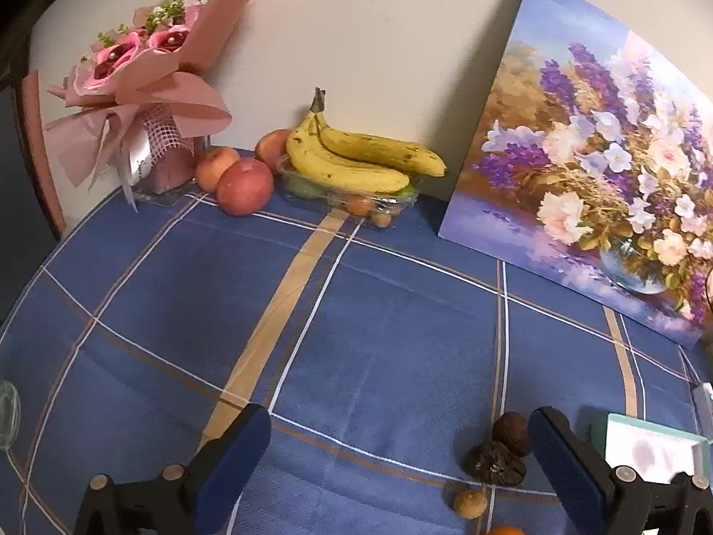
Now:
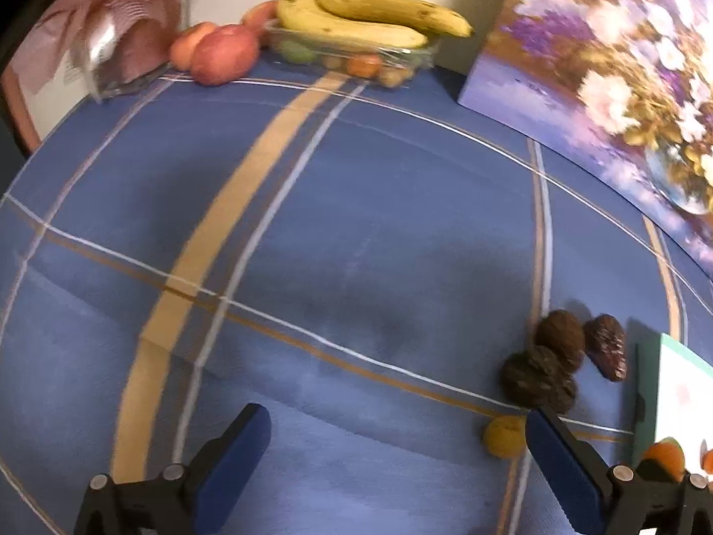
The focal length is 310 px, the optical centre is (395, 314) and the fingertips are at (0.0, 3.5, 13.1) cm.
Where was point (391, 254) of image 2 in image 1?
[384, 380]
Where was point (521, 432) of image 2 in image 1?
[482, 501]
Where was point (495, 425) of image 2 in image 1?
[461, 496]
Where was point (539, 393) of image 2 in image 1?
[492, 475]
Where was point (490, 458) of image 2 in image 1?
[460, 519]
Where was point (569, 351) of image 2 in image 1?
[517, 442]
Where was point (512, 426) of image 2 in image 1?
[473, 497]
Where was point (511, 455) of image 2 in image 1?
[476, 517]
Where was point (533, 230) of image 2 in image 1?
[494, 347]
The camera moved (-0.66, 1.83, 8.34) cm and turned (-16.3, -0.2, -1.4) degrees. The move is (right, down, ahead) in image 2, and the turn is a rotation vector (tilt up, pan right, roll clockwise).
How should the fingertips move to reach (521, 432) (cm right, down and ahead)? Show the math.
In image 1: (482, 501)
Lens distortion: significant, but it mostly cancels in the depth
Corrected for the turn = (482, 501) rotated by (16.3, 0.2, 1.4) degrees = (470, 398)
Parallax in x = 470 − 521 = -51 px
Pixels from centre = 470 − 395 = 75 px
Depth = (focal length × move right − pixels from centre × move ahead) ÷ parallax = (310 × (-0.66) − 75 × 8.34) ÷ (-51) = (-204.6 − 625.5) ÷ (-51) = -830.1 ÷ (-51) = 16.3 cm
Right of the camera ≈ 7.5 cm
Down from the camera ≈ 7.0 cm
Offset = (right, down, depth) − fingertips = (7.5, 7.0, 16.3) − (0.0, 3.5, 13.1) = (7.5, 3.5, 3.2) cm
Between the fingers? no
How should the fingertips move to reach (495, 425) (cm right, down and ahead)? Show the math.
In image 1: (461, 496)
Lens distortion: significant, but it mostly cancels in the depth
Corrected for the turn = (461, 496) rotated by (16.3, 0.2, 1.4) degrees = (452, 393)
Parallax in x = 452 − 495 = -43 px
Pixels from centre = 452 − 395 = 57 px
Depth = (focal length × move right − pixels from centre × move ahead) ÷ parallax = (310 × (-0.66) − 57 × 8.34) ÷ (-43) = (-204.6 − 475.38) ÷ (-43) = -679.98 ÷ (-43) = 15.8 cm
Right of the camera ≈ 5.6 cm
Down from the camera ≈ 6.1 cm
Offset = (right, down, depth) − fingertips = (5.6, 6.1, 15.8) − (0.0, 3.5, 13.1) = (5.6, 2.6, 2.7) cm
Between the fingers? no
